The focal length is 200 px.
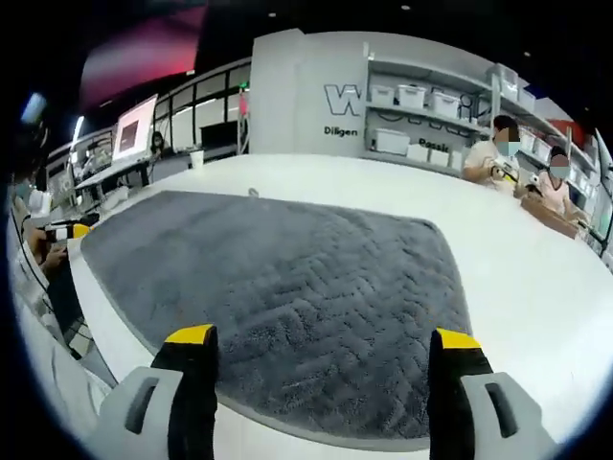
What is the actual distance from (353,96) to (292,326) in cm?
289.6

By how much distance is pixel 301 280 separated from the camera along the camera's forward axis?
0.639 ft

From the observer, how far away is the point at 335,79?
2135mm

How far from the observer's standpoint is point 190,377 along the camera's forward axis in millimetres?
55

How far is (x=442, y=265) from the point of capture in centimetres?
21.5

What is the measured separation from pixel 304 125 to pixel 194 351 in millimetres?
2978

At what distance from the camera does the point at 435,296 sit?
0.559 feet

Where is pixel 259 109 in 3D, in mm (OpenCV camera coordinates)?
(-858, -1873, 2450)

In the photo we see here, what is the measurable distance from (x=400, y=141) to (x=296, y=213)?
222.3 centimetres

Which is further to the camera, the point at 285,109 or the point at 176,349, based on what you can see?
the point at 285,109

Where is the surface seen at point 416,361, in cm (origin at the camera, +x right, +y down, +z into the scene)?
(7.0, 8.8, 11.1)

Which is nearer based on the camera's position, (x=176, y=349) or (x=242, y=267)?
(x=176, y=349)

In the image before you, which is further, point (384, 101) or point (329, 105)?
point (329, 105)

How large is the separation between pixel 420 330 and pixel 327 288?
0.092 meters

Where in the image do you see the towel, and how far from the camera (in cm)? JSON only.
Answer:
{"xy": [287, 287], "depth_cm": 18.4}

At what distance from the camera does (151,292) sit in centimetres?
15.8

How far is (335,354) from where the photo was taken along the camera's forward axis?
12.5cm

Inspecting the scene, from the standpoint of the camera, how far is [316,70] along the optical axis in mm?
2112
